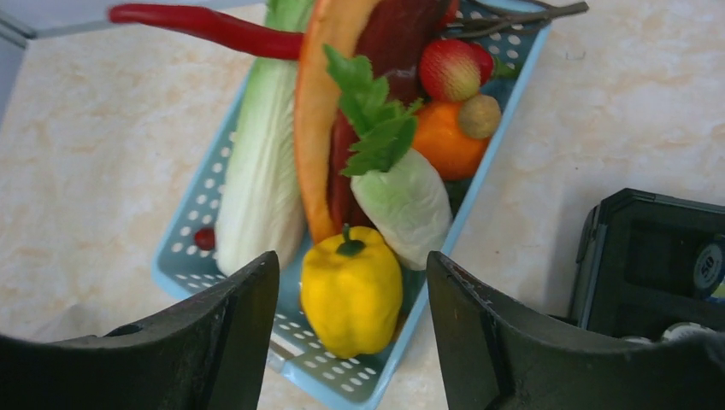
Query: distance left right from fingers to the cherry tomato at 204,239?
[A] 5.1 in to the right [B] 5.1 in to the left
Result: [B]
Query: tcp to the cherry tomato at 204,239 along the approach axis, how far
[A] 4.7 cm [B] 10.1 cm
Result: [B]
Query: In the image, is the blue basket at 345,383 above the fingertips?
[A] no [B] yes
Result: [A]
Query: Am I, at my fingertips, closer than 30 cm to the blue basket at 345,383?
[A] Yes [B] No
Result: [A]
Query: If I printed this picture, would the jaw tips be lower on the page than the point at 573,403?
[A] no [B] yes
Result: [A]
